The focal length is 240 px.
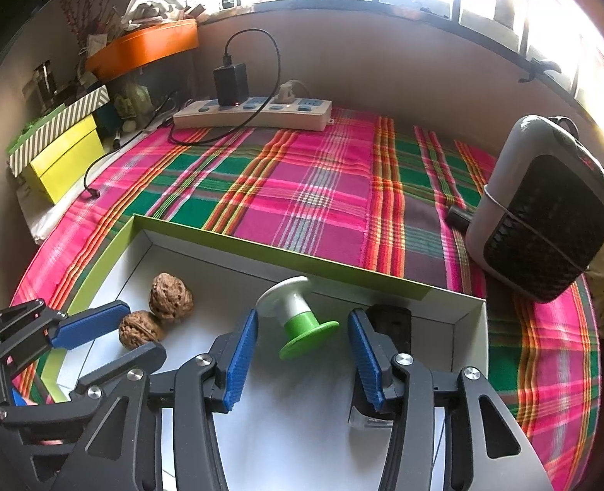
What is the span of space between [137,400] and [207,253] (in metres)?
0.11

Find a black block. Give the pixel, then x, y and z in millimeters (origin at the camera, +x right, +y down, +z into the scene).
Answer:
(391, 325), at (46, 41, 111)

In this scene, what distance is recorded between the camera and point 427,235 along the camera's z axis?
0.18 meters

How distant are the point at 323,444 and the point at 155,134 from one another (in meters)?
0.47

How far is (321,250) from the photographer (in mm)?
167

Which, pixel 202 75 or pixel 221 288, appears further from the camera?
pixel 202 75

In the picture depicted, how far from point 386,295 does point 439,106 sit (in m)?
0.39

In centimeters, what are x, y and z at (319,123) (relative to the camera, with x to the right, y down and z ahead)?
(2.4, -16.1, 28.3)

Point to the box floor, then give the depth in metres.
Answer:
[302, 420], 0.098 metres

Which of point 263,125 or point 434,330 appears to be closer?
point 434,330

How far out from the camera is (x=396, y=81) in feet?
1.03

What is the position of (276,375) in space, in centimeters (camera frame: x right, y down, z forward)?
(-1.4, 7.0, 11.3)

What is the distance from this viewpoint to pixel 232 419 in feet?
0.32

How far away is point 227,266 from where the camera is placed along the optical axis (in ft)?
0.50

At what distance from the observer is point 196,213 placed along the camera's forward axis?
19.1 centimetres

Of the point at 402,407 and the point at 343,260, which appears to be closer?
the point at 402,407

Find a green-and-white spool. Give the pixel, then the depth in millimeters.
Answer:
(299,316), 105 millimeters

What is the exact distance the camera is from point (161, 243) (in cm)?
16.3

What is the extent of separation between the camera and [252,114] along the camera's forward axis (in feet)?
0.96

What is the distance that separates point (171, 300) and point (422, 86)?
1.480 ft
